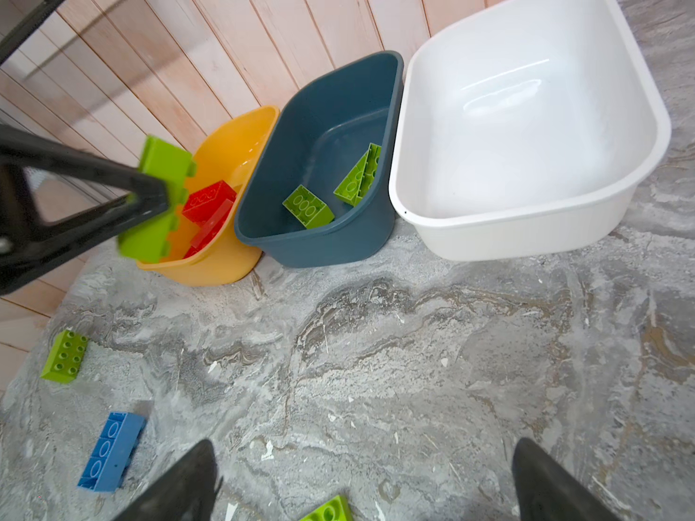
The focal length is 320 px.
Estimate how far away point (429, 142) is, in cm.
32.9
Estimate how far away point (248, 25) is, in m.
0.459
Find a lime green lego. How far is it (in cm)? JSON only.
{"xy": [69, 345], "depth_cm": 46.7}
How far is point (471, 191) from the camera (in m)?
0.294
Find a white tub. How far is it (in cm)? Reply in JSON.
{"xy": [533, 128], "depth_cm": 29.8}
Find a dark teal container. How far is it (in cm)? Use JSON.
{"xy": [342, 112], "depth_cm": 43.1}
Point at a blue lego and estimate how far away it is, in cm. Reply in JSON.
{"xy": [119, 438], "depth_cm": 31.6}
